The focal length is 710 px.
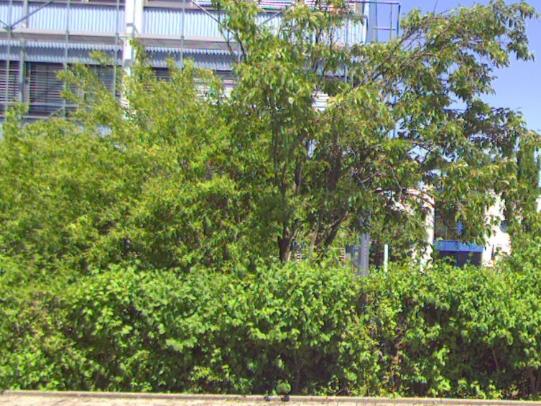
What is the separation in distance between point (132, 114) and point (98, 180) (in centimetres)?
113

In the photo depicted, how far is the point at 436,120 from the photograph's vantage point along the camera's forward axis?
36.4ft

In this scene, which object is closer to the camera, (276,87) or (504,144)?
(276,87)

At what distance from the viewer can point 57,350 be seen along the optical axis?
27.3 ft

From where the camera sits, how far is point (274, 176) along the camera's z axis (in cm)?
1055

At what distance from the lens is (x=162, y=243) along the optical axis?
8601mm

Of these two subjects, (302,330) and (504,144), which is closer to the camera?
(302,330)

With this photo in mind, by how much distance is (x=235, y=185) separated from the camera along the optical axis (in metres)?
10.2

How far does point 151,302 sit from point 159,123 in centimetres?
236

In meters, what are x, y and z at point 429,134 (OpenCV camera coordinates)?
(2.43, -1.01, 10.72)

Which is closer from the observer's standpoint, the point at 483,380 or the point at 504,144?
the point at 483,380

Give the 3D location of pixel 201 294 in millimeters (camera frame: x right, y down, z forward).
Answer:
(-733, 973, 7948)

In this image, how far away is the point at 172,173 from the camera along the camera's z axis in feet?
29.3

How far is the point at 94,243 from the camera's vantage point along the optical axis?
930cm

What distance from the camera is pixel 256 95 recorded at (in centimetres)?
851

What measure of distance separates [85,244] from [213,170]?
186 cm

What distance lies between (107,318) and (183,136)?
91.8 inches

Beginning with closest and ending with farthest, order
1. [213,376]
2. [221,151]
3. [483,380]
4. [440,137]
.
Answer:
[483,380], [213,376], [221,151], [440,137]

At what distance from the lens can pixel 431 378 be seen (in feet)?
24.8

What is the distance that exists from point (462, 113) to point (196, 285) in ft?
18.0

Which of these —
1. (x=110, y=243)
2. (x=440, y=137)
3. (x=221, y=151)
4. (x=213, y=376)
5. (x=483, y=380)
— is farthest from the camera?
(x=440, y=137)

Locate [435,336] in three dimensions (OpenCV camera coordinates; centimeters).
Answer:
(187, 146, 784)

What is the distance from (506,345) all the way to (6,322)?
569cm
